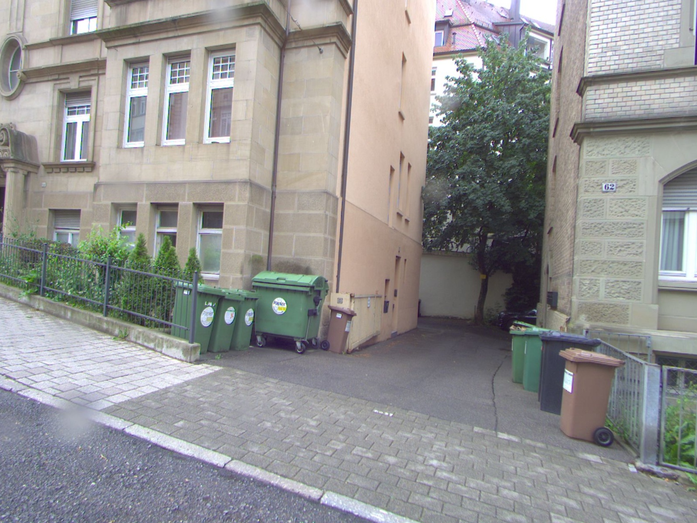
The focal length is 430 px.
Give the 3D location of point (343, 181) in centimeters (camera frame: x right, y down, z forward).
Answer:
(-13, -178, 994)

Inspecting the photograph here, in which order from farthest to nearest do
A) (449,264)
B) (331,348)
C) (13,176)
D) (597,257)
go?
(449,264) > (13,176) > (331,348) > (597,257)

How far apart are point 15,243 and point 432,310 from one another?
22229 millimetres

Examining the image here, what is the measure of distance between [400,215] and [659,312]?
9619 millimetres

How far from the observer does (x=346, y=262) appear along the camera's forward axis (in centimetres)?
1031

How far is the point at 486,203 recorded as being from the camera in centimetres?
1794

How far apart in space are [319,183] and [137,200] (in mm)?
3999

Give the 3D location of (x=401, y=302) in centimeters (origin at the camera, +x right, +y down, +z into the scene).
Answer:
(202, 151, 1655)

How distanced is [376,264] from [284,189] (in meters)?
4.49

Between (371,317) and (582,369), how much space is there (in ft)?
24.1

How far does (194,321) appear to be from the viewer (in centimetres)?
594

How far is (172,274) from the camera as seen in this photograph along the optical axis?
6931 millimetres

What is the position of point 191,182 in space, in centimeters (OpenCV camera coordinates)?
(-328, -157, 883)

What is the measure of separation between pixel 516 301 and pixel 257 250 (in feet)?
68.8

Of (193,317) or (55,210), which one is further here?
(55,210)

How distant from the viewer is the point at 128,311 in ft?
21.9

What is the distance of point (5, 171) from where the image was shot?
11214mm

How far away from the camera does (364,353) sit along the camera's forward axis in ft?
33.4

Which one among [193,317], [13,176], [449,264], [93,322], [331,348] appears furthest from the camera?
[449,264]

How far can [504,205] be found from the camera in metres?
17.5

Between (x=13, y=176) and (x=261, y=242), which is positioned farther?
(x=13, y=176)

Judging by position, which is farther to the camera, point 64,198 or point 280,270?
point 64,198

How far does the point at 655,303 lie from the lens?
282 inches
